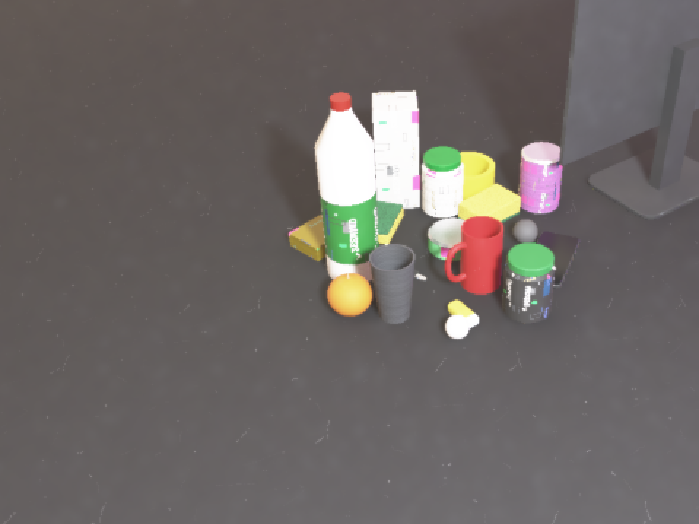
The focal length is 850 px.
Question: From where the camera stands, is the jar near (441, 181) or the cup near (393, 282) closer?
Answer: cup

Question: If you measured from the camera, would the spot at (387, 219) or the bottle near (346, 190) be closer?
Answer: bottle near (346, 190)

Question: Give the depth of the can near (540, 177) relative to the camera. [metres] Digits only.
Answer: 1.47

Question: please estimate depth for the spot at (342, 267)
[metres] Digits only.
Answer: 1.37

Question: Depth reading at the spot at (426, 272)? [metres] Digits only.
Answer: 1.40

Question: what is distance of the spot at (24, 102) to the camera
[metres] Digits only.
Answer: 1.99

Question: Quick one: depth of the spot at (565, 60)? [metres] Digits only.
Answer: 2.02

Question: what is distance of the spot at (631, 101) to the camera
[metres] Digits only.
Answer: 1.40

